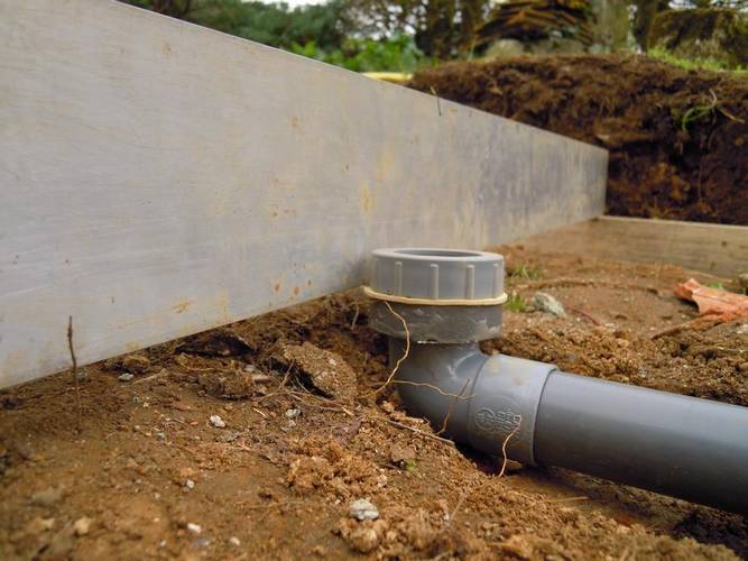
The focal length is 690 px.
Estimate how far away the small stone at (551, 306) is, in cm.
46.4
